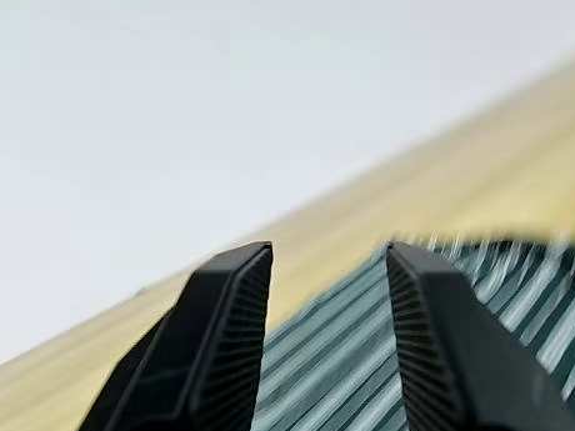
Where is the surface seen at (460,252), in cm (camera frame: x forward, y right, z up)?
(40.9, 19.3, -4.2)

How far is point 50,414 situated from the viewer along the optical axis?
458 mm

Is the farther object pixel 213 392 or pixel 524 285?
pixel 524 285

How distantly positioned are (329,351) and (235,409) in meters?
0.28

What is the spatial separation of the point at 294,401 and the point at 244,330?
255 millimetres

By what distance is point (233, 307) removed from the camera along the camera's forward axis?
6.8cm

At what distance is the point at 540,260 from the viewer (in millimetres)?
335

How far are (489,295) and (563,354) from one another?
0.285 ft

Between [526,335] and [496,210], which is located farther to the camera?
[496,210]

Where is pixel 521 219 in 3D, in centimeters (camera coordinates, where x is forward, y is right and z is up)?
(43.4, 28.1, -0.5)

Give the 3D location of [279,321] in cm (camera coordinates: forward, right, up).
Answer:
(42.0, -0.8, -11.8)

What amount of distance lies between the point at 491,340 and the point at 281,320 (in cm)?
37.7

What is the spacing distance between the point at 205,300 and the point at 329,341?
29.8 cm

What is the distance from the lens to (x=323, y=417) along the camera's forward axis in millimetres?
271

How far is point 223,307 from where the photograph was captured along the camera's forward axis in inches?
2.60

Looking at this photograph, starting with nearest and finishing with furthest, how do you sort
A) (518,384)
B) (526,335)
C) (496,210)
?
(518,384), (526,335), (496,210)

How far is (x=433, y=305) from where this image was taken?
6.3 centimetres

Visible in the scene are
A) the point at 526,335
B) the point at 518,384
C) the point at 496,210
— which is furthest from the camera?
the point at 496,210

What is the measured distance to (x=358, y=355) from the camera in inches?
12.28

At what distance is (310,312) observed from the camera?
0.41 meters

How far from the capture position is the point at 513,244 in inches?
15.15

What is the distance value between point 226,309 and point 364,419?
0.23 metres
